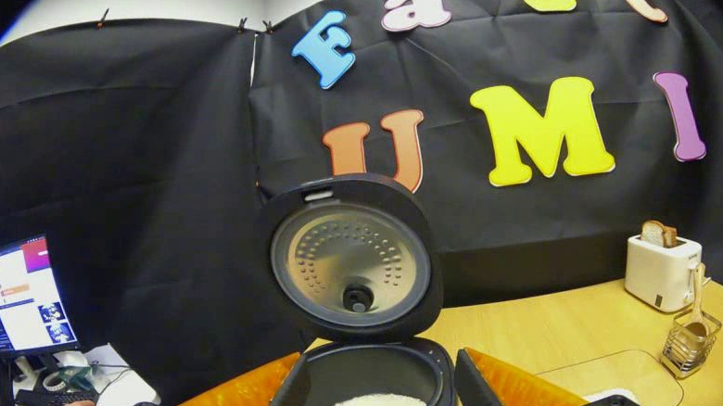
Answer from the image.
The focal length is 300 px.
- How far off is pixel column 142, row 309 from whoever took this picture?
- 0.654 m
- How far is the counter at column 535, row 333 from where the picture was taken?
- 0.471 m
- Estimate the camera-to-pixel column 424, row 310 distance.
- 0.336 m
